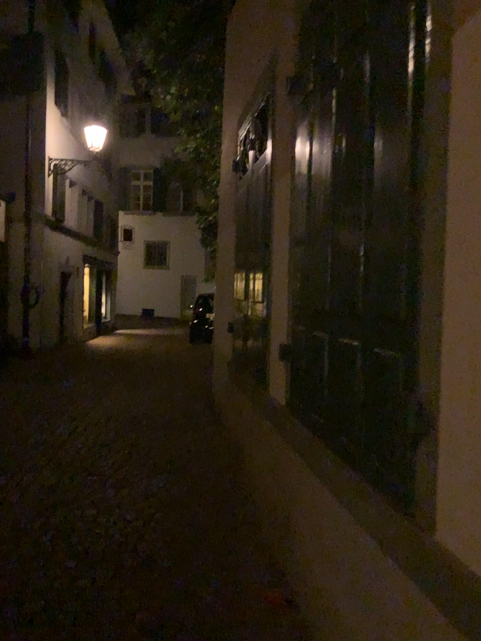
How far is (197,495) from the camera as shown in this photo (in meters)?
3.89

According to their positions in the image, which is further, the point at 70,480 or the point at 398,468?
the point at 70,480

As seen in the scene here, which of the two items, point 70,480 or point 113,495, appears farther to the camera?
point 70,480

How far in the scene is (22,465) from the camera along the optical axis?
4.40 m

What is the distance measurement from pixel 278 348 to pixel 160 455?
213 centimetres

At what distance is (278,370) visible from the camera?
317 centimetres

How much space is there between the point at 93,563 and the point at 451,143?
2756 mm

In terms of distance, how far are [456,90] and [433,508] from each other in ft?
3.59

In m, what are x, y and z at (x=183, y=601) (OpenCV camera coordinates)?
(-0.28, 1.40, 2.60)

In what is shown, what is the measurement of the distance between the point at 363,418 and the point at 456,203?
0.87m

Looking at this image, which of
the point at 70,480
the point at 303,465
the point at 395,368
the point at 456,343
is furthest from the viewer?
the point at 70,480

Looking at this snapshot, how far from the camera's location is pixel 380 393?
1.77 meters

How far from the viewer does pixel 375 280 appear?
1825 millimetres

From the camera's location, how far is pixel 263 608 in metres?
2.55

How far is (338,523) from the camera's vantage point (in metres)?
2.10

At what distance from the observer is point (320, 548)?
2279 millimetres

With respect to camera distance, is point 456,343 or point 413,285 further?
point 413,285

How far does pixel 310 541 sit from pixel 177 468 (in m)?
2.23

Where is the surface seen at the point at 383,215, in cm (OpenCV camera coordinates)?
(48, -33, 178)

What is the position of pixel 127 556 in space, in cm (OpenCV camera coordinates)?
(-63, 137, 302)

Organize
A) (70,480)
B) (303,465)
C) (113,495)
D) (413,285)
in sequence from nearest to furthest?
(413,285)
(303,465)
(113,495)
(70,480)

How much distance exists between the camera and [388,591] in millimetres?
1646

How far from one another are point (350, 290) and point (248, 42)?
3.27 meters
